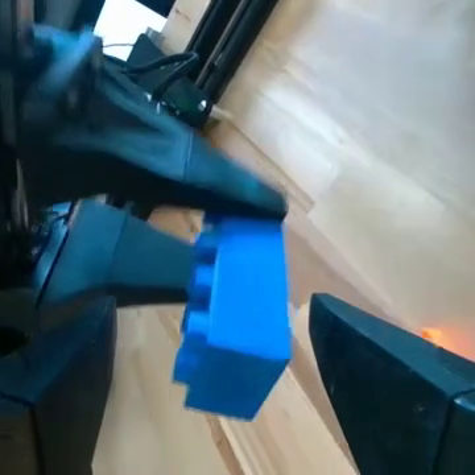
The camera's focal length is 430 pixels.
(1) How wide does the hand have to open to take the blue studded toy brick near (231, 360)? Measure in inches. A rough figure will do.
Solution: 1 inch
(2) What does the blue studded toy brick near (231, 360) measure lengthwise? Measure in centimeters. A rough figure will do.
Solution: 5 centimeters
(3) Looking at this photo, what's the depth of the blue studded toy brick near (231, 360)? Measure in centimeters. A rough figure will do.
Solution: 10 centimeters
